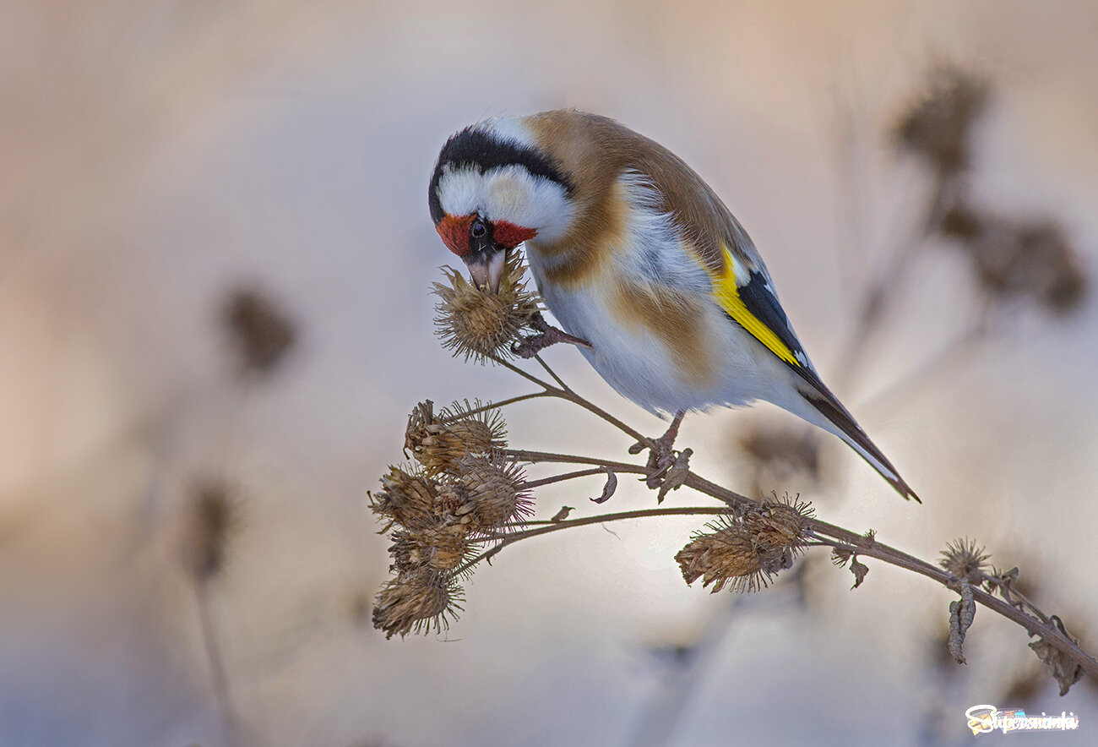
Along the optical axis, point (635, 206) is offset behind the thin branch at (580, 523) by 4.3 centimetres.
Point (551, 263) sits 27.4 centimetres from the camera.
The z-distance from the camera to the goldfinch at (633, 264) is 26.5 centimetres.
